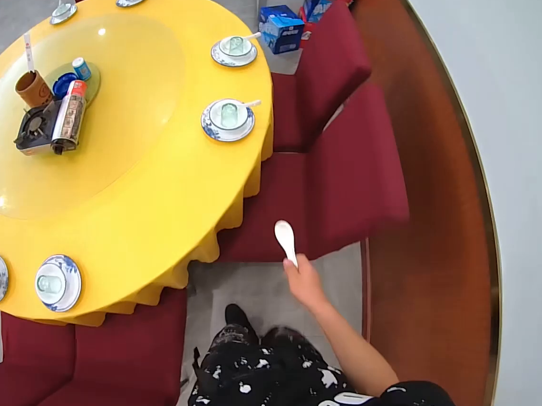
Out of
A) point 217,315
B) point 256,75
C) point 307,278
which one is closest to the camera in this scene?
point 307,278

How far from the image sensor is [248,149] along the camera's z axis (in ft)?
2.800

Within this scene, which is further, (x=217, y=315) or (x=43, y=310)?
(x=217, y=315)

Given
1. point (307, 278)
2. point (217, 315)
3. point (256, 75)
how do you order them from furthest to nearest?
point (217, 315), point (256, 75), point (307, 278)

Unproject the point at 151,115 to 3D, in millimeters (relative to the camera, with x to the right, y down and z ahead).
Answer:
(-372, -287, 855)

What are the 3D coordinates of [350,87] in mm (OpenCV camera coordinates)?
(263, -377, 880)

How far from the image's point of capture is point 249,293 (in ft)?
4.738

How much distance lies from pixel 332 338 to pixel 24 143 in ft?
3.366

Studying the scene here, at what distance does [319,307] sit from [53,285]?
696 millimetres

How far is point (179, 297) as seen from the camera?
3.138 ft

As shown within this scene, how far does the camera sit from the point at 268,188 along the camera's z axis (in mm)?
1125

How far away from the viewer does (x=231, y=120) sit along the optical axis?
33.25 inches

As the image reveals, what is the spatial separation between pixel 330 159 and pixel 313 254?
377 mm

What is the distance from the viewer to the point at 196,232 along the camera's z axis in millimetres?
756

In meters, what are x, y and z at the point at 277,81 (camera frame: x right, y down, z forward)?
(0.041, -0.601, 1.366)

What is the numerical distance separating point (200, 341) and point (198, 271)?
0.369 metres

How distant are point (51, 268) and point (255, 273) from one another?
39.58 inches

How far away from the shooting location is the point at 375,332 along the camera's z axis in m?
1.304

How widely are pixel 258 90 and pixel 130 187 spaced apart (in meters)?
0.510

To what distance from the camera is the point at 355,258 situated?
63.66 inches

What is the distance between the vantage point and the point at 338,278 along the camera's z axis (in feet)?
5.289

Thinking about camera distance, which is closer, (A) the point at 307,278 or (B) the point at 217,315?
(A) the point at 307,278
